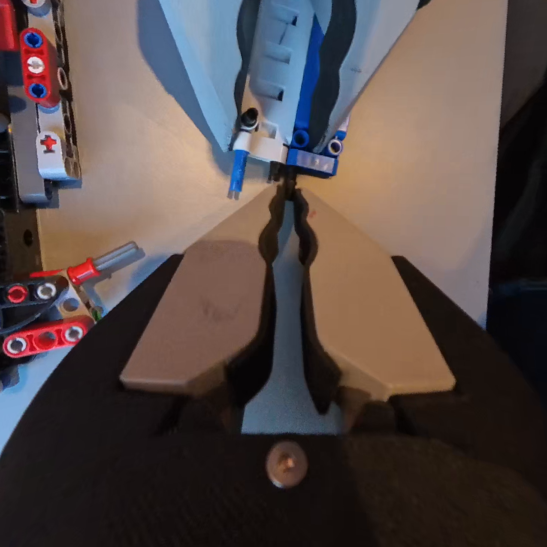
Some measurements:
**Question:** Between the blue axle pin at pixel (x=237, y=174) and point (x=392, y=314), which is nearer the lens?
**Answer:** point (x=392, y=314)

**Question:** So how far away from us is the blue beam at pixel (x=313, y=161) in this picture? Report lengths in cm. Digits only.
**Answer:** 14.3

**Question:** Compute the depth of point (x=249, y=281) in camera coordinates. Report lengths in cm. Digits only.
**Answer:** 8.9

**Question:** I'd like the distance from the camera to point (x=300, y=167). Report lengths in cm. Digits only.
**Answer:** 14.6

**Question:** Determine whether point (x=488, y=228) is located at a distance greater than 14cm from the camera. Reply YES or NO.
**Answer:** YES

